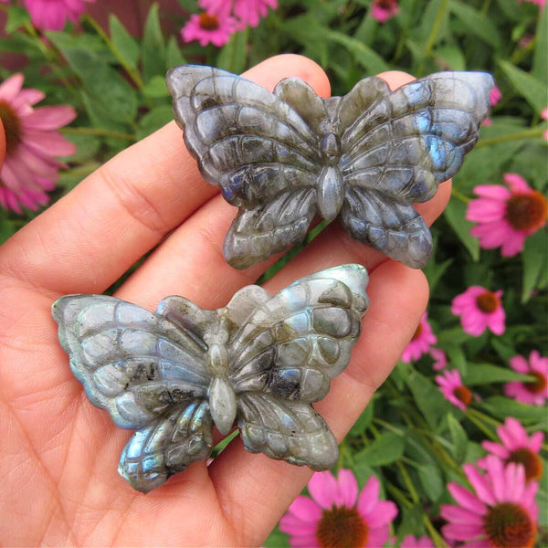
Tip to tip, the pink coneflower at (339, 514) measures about 6.9 cm.
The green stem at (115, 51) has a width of 0.4 cm.
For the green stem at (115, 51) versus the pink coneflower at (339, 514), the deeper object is the green stem.
